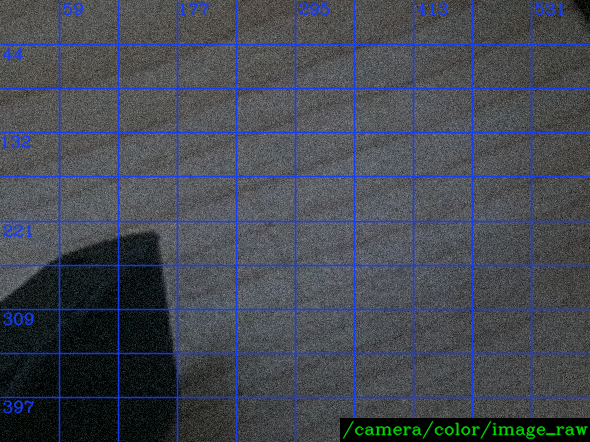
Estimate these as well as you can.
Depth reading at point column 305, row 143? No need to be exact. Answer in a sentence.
The camera depth at point column 305, row 143 is 119 mm.
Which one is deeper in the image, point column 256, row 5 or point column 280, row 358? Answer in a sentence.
Comparing point column 280, row 358 with point column 256, row 5, the object at greater depth is point column 256, row 5.
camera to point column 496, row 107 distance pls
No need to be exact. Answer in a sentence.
The range from the camera to point column 496, row 107 is 118 mm.
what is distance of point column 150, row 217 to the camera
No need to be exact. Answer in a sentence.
In this image, the depth of point column 150, row 217 is roughly 117 mm.
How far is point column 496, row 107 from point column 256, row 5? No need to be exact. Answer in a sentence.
The estimated distance from point column 256, row 5 to point column 496, row 107 is 44 mm.
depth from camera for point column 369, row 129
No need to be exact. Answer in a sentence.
In camera coordinates, point column 369, row 129 has a depth of 119 mm.
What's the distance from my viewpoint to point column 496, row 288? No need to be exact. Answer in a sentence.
Point column 496, row 288 lies at roughly 103 mm from the camera.
